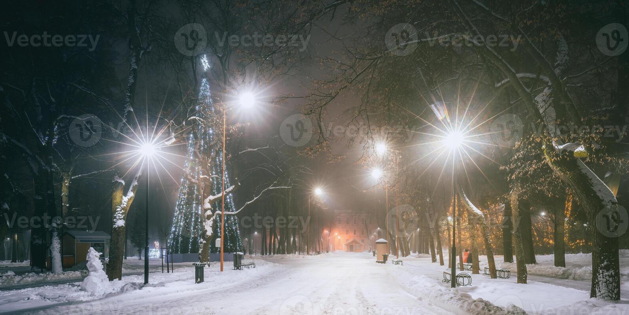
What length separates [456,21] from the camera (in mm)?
10878

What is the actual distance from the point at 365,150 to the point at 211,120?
45.7ft

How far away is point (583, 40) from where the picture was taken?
1334cm

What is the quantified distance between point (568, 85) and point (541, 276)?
1484cm

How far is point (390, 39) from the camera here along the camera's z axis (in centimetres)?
1162

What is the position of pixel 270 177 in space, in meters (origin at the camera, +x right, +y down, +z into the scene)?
(-5.20, 2.38, 47.00)

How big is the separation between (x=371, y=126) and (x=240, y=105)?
10337 millimetres

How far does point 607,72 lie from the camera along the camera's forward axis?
45.6 feet

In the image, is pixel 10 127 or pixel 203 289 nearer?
pixel 203 289

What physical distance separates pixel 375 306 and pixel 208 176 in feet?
57.1

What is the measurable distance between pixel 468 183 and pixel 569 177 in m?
11.4

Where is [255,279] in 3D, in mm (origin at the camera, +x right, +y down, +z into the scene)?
(-3242, 6603, 21906)

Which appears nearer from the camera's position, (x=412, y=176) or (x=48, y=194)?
(x=48, y=194)

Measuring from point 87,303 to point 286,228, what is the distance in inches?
1756

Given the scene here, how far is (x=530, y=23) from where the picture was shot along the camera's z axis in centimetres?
972

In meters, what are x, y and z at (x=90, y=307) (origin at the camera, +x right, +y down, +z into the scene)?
(-6.29, 4.21, 11.35)

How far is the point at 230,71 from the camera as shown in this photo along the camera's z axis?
85.3 feet

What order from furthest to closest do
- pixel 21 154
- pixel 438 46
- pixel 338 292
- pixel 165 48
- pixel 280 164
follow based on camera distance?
pixel 280 164 → pixel 21 154 → pixel 165 48 → pixel 338 292 → pixel 438 46

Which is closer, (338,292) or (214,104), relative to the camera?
(338,292)

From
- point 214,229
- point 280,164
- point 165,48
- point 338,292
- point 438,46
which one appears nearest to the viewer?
point 438,46

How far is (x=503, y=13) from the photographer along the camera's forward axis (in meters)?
11.0

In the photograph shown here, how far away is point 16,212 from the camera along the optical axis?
103 ft

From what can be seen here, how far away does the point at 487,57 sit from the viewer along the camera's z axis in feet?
36.1
